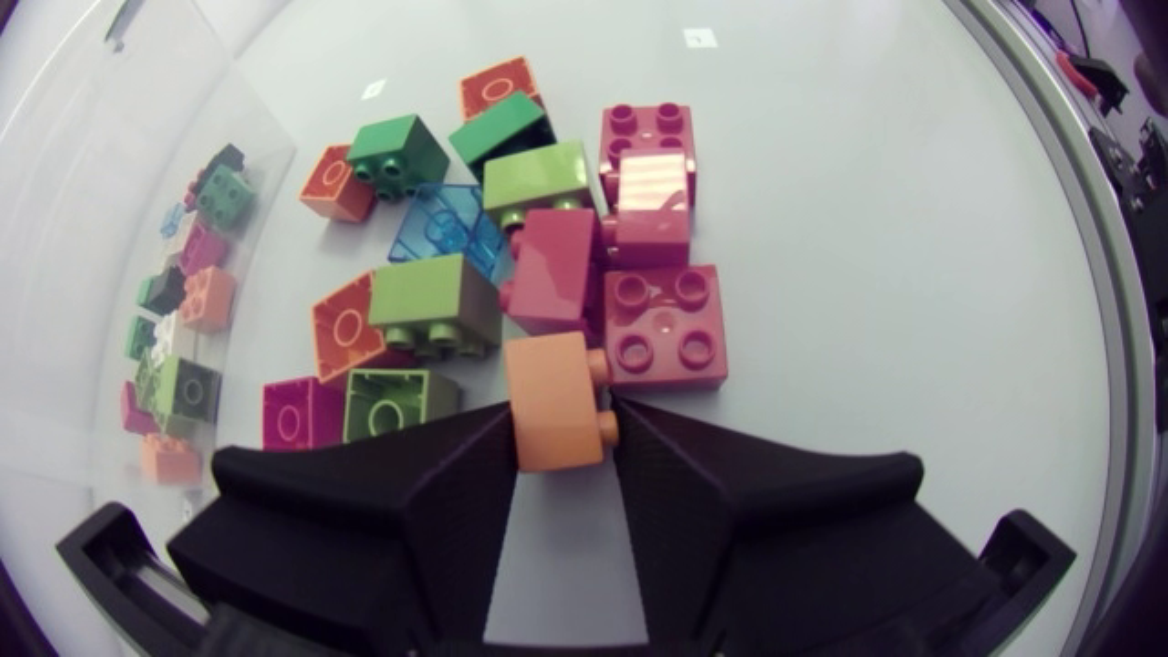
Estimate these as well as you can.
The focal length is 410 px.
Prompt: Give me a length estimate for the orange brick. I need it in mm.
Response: My estimate is 32 mm.

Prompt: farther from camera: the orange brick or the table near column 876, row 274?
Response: It's the table.

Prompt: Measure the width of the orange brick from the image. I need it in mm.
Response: I'd say 21 mm.

